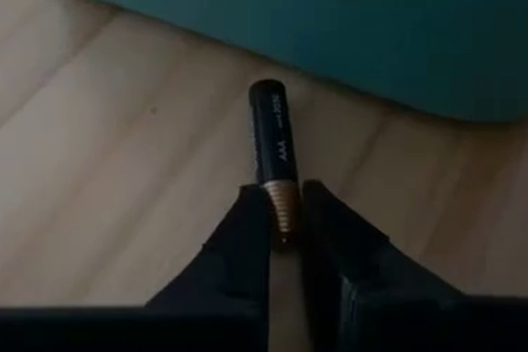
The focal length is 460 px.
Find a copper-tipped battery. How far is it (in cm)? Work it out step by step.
Pixel: (273, 139)
Endpoints: (268, 80), (283, 246)
Span in pixels = √((283 − 268)² + (246 − 80)²) = 167 px
Real span ≈ 3.9 cm
Depth = focal length × real span ÷ span in pixels = 460 × 3.9 ÷ 167 = 10.7 cm
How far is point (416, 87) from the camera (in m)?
0.095
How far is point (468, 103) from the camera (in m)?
0.094
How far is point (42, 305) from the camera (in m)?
0.095
